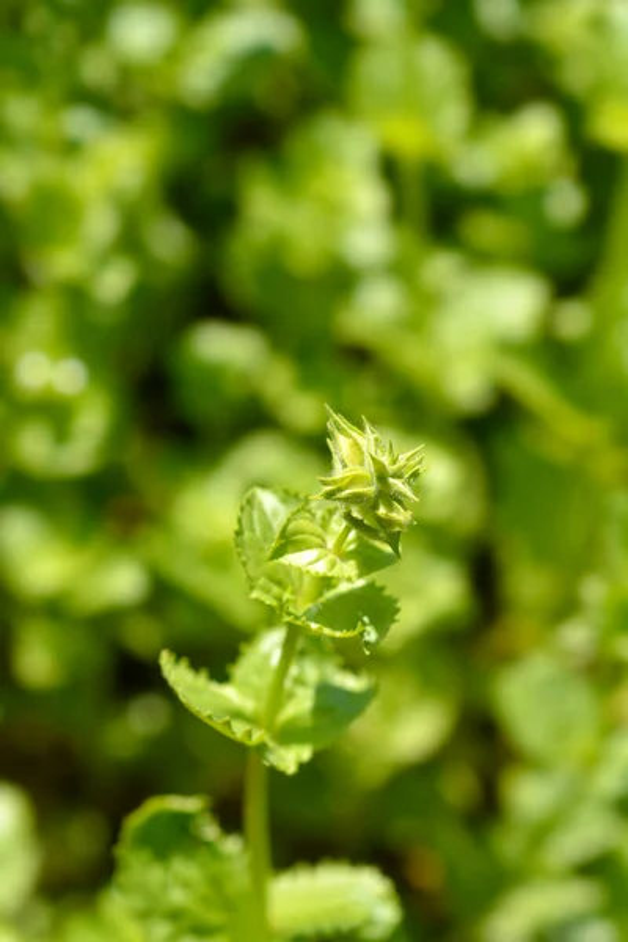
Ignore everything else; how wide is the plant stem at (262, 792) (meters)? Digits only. 0.003
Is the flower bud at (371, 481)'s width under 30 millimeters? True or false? True
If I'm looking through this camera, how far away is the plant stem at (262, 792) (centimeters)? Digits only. 31.3
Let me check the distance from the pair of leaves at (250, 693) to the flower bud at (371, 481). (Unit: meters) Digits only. 0.056
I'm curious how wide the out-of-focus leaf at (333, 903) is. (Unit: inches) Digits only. 0.5
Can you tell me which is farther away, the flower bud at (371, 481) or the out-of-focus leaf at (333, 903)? out-of-focus leaf
